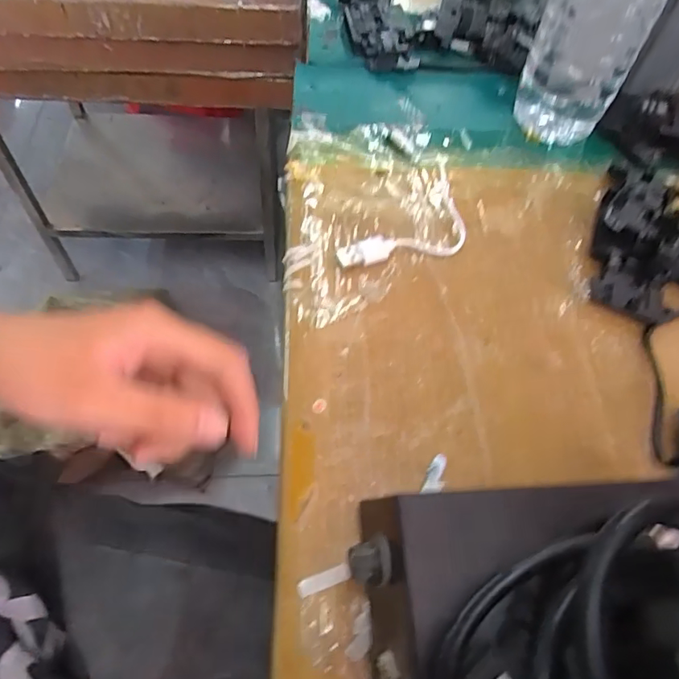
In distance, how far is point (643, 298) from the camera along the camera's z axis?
0.945 feet

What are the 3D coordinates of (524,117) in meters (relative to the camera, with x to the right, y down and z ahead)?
(0.133, -0.160, 0.378)

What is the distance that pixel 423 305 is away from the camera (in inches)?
11.15

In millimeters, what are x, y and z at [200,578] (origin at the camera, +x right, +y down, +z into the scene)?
(-93, 161, 352)

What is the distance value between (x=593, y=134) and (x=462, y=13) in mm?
144

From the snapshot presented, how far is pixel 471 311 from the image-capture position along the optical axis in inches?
11.18

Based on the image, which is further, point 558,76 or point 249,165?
point 249,165

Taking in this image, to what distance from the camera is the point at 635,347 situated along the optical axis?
0.278 meters

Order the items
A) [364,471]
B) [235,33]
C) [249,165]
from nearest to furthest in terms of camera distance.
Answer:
[364,471] → [235,33] → [249,165]

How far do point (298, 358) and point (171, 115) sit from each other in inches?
51.88

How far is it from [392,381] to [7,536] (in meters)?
0.273

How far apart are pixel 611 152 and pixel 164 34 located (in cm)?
63.5

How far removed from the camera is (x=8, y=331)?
222 mm

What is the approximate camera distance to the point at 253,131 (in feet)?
4.738

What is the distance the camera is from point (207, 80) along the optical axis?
31.25 inches

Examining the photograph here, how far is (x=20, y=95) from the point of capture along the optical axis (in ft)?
2.622

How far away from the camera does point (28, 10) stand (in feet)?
2.254

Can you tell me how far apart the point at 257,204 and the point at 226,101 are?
613 millimetres

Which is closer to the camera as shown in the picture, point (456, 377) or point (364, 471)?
point (364, 471)

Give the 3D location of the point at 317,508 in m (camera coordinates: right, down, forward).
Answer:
(-0.010, 0.073, 0.228)

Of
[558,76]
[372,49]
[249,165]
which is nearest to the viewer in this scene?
[558,76]

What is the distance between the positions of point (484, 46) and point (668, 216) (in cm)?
19.5
